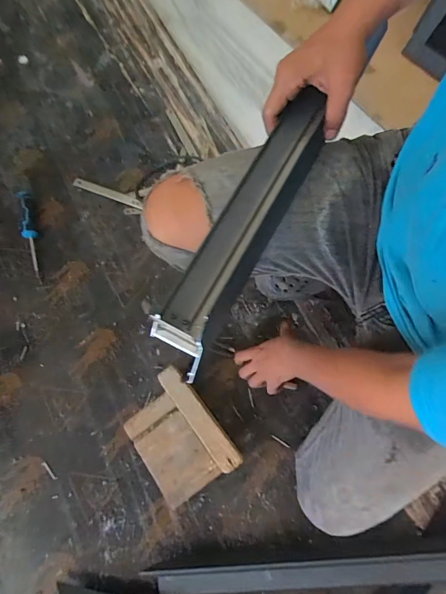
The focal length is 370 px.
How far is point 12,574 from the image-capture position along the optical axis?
640 millimetres

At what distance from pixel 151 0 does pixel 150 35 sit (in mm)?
155

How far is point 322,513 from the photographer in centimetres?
53.6

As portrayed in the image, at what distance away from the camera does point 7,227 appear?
0.87 metres

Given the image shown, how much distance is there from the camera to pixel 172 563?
2.003 ft

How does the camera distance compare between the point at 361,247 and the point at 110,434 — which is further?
the point at 110,434

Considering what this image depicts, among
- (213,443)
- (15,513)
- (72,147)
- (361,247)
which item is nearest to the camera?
(361,247)

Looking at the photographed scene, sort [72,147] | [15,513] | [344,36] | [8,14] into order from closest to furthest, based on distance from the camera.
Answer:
[344,36]
[15,513]
[72,147]
[8,14]

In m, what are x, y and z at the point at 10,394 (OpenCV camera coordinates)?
(-0.420, 0.194, 0.729)

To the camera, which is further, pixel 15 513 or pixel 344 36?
pixel 15 513

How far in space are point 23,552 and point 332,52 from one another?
2.877 ft

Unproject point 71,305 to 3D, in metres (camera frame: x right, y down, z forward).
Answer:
(-0.319, 0.019, 0.779)

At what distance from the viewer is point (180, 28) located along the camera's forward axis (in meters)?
1.03

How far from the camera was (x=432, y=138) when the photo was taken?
0.31 meters

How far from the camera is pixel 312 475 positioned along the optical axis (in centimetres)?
54.6

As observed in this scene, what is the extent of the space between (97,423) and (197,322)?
48.1 cm

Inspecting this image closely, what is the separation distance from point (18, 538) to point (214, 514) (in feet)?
1.15

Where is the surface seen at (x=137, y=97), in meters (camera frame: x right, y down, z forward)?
(-0.222, -0.516, 0.954)

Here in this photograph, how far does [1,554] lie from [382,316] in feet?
2.46

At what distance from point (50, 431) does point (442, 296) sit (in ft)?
2.27

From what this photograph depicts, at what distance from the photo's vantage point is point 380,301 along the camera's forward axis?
1.438ft

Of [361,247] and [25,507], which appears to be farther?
[25,507]

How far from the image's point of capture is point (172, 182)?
1.390 feet
